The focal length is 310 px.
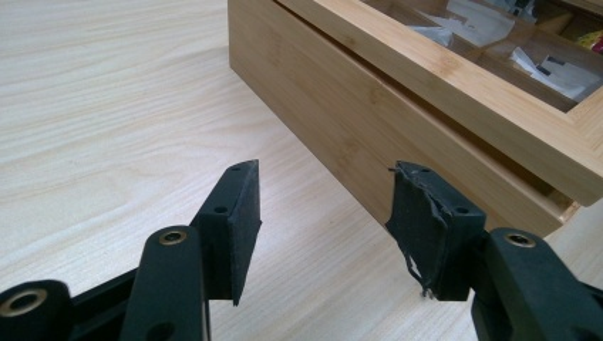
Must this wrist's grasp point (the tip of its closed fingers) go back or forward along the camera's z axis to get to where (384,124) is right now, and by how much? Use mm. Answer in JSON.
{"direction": "forward", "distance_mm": 33}

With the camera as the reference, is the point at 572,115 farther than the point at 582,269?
No

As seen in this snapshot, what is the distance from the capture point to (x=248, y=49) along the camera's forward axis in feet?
0.731

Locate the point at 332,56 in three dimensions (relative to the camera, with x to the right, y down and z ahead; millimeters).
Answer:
(15, -58, 156)

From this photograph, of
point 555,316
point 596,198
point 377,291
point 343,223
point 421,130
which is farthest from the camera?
point 343,223

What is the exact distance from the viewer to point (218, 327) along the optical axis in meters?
0.133

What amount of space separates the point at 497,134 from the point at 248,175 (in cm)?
8.7

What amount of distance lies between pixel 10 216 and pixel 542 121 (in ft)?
0.771

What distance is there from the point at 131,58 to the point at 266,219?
0.606 feet

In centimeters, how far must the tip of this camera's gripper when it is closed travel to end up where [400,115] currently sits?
5.2

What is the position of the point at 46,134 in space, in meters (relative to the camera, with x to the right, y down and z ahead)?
(-0.157, -0.022, 0.188)

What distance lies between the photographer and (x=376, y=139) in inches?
6.10

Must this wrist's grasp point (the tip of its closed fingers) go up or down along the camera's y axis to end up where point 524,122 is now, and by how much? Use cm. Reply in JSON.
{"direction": "up", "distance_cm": 2.3}

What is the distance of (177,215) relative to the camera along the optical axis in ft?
0.541

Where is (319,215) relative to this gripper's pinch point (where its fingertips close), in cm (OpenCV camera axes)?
(0.0, 1.8, 6.4)

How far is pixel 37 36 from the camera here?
0.251 m

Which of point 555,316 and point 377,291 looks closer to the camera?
point 555,316

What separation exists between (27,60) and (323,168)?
236mm

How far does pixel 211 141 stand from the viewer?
0.665 feet

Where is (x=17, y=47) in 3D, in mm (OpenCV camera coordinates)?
(-220, -96, 238)

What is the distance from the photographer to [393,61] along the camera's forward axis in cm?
12.9

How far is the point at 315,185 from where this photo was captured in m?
0.191

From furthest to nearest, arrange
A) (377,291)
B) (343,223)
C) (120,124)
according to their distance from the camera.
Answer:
(120,124)
(343,223)
(377,291)

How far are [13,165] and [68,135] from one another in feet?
0.103

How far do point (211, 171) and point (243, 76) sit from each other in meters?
0.096

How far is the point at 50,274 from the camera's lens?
13.7 centimetres

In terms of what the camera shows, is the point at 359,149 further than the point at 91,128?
No
